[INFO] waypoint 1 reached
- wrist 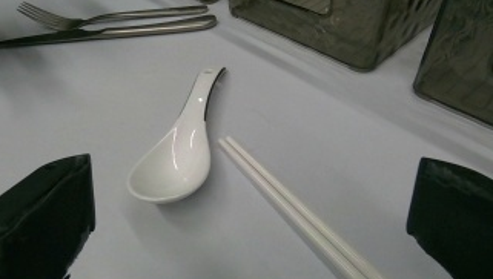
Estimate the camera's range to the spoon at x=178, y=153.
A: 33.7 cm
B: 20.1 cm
B: 20.1 cm
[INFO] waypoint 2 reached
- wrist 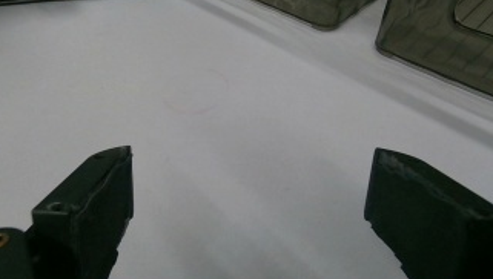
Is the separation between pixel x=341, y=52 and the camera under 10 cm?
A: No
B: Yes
A: No
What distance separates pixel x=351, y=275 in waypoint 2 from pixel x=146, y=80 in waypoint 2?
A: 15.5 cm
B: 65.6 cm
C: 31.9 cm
A: 15.5 cm
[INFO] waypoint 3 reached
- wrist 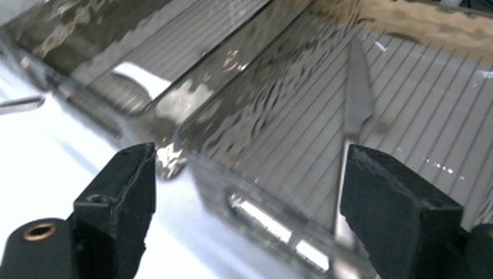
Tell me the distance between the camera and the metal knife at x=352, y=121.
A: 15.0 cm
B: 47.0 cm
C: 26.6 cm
C: 26.6 cm
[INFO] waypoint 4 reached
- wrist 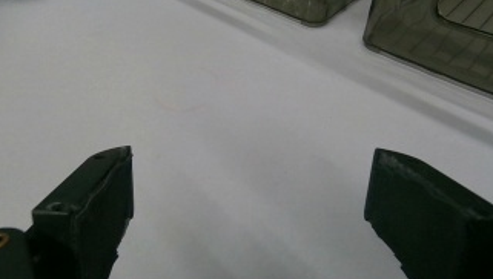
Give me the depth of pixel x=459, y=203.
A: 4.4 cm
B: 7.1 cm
B: 7.1 cm
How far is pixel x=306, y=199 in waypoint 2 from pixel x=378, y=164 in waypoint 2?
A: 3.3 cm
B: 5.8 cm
B: 5.8 cm
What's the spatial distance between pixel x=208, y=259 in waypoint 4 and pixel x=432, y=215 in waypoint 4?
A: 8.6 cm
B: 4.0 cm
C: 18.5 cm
A: 8.6 cm
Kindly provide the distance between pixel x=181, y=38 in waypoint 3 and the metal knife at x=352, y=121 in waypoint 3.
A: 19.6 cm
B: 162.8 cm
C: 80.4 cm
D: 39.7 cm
A: 19.6 cm
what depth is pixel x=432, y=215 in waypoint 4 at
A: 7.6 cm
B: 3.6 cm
A: 7.6 cm
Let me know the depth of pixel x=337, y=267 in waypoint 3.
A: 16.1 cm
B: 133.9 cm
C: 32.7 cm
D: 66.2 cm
A: 16.1 cm
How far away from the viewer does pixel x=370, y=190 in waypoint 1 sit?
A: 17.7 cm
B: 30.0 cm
A: 17.7 cm
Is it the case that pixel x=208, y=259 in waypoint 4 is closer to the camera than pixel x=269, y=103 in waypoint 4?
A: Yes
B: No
A: Yes
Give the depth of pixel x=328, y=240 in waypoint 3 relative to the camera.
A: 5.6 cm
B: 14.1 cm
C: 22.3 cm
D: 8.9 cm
B: 14.1 cm
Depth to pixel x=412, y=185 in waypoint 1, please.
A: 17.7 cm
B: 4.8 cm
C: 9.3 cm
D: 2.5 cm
A: 17.7 cm
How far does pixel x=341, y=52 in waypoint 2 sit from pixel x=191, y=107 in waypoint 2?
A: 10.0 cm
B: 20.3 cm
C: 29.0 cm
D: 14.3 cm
A: 10.0 cm
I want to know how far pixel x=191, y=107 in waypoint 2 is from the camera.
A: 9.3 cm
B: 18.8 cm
B: 18.8 cm
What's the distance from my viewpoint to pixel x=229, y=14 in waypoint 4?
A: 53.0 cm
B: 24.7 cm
B: 24.7 cm
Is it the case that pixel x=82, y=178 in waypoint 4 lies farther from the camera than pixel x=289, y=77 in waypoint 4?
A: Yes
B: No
B: No
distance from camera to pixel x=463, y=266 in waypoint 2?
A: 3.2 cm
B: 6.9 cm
B: 6.9 cm
